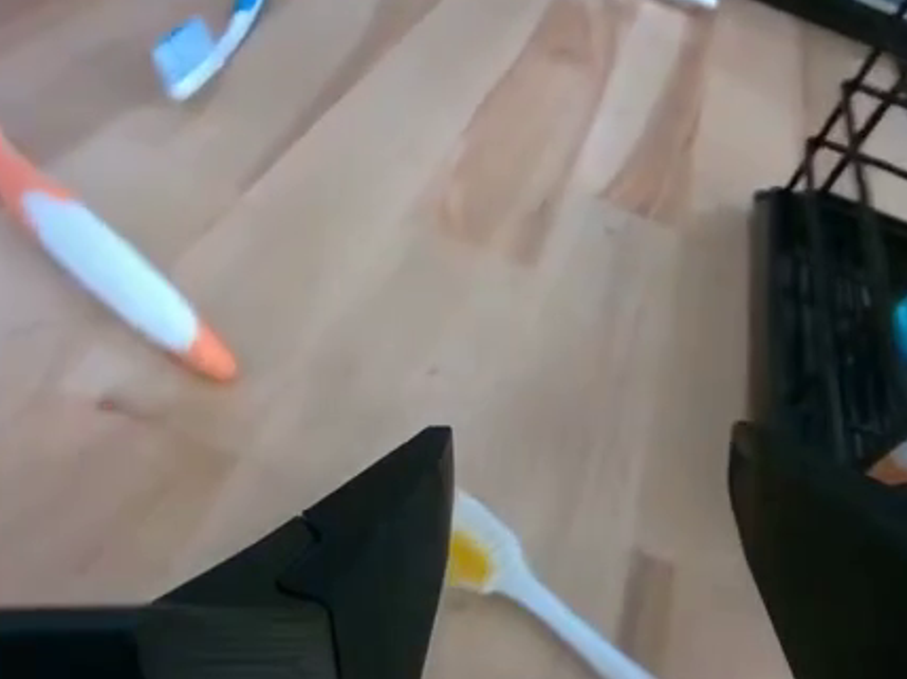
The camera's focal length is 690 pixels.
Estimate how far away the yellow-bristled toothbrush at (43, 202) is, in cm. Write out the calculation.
Physical span ≈ 1.3 cm
Opposite edges: (24, 225), (60, 184)
Apparent span = √((60 − 24)² + (225 − 184)²) = 55 px
Distance from the camera = focal length × physical span / apparent span = 690 × 1.3 / 55 = 16.3 cm
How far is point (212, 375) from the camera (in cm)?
15.5
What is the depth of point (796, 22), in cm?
43.5
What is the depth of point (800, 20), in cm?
44.0
